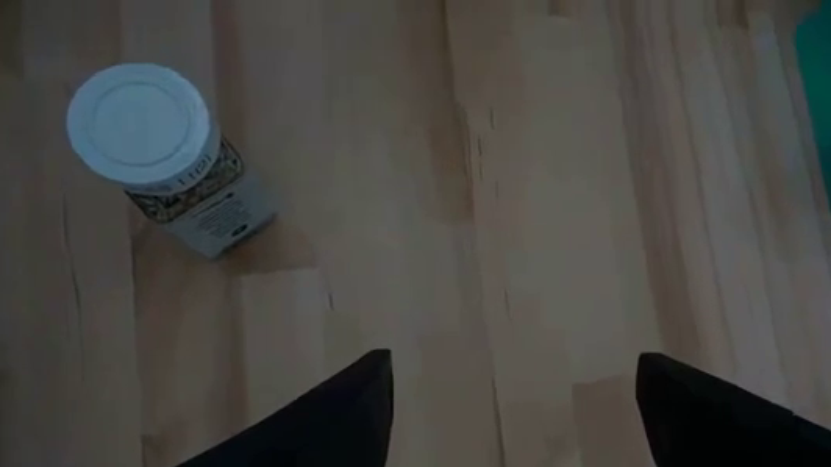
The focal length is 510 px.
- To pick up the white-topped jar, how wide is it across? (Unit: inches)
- approximately 1.4 inches
